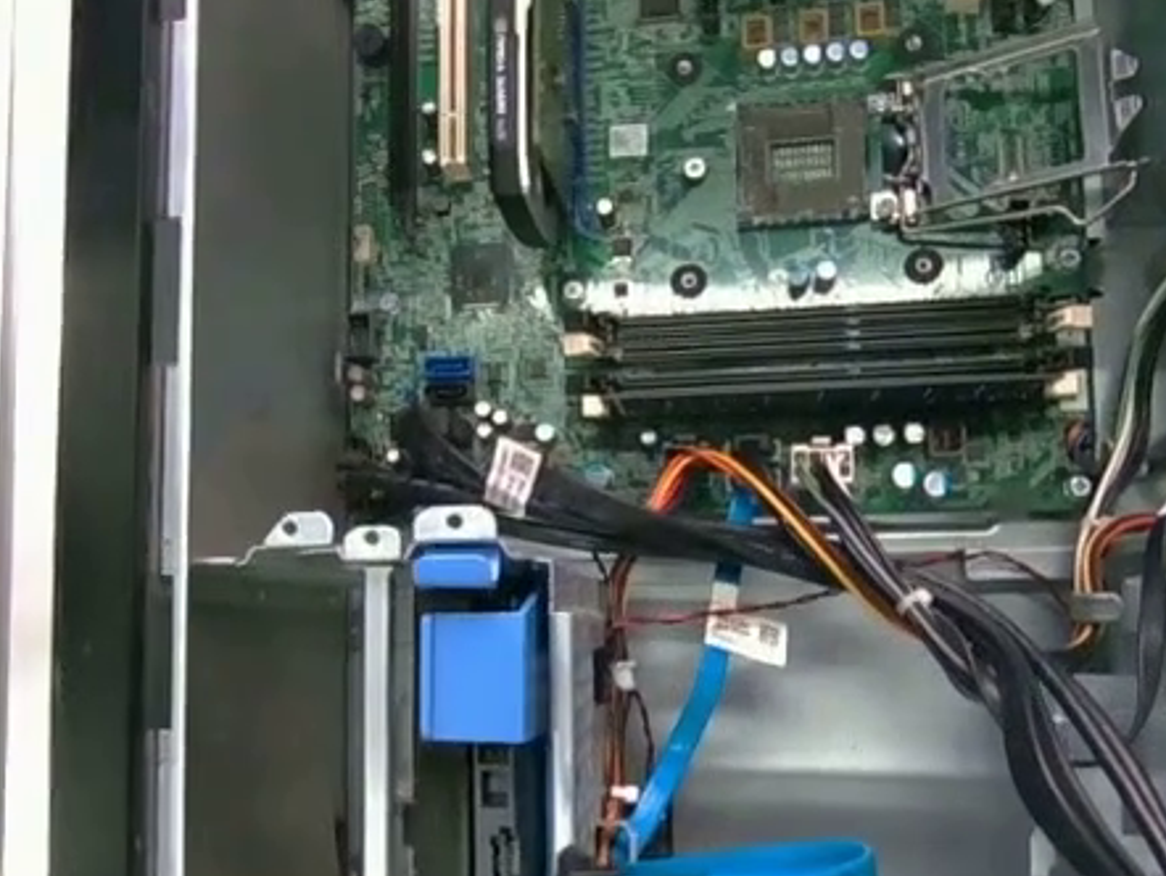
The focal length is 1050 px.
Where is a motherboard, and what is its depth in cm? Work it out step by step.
Position in the image: (745, 178)
Endpoints: (354, 191), (1095, 214)
Span in pixels = √((1095 - 354)² + (214 - 191)²) = 741 px
True span ≈ 24.7 cm
Depth = focal length · true span / span in pixels = 1050 · 24.7 / 741 = 35.0 cm
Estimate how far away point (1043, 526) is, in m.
0.333
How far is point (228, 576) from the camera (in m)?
0.242
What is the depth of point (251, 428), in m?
0.283
